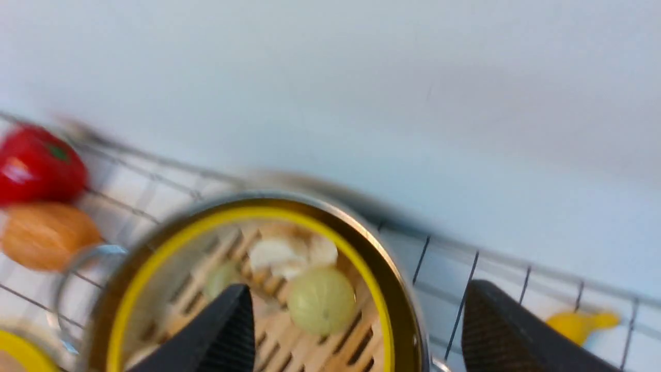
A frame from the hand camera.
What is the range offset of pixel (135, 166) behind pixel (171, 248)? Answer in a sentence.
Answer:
The distance from the camera to pixel (135, 166) exceeds that to pixel (171, 248) by 12.3cm.
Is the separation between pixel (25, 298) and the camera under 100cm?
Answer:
Yes.
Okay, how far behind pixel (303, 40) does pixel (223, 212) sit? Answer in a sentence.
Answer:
How much farther pixel (223, 212) is than pixel (303, 40) from the camera: 15.4cm.
